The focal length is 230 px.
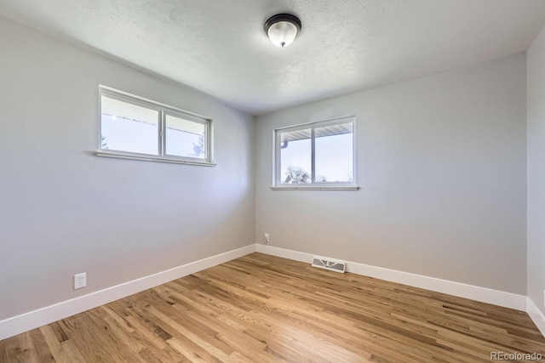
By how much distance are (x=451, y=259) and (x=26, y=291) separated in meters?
3.78

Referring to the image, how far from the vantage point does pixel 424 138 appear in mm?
2535

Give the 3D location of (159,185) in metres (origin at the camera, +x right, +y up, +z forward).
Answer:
(-1.29, -0.05, 2.62)

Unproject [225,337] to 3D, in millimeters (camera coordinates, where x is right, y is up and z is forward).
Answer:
(-347, -1145, 1688)

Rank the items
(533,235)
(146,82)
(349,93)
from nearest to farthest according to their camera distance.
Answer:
1. (533,235)
2. (146,82)
3. (349,93)

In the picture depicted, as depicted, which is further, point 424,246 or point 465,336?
point 424,246

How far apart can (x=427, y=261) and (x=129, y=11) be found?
3.49 metres

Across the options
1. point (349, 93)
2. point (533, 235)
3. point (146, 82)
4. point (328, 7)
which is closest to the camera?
point (328, 7)

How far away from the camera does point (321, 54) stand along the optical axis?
212 cm

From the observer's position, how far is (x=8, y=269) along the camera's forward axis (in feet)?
5.54

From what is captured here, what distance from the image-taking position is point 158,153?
2.68 m

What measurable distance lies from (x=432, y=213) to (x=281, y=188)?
1.98 m

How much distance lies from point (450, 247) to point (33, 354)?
3550 mm

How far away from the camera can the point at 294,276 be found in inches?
112

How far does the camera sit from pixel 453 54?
2.12 metres

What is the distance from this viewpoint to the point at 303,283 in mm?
2643

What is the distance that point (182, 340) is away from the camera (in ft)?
5.41

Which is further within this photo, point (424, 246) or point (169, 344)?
point (424, 246)

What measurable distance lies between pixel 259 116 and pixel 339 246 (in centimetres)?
247

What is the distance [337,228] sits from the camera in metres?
3.11

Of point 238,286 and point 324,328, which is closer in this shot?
point 324,328

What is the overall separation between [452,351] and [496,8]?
234 centimetres

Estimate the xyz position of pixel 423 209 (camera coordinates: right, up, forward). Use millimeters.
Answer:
(1663, -309, 2529)
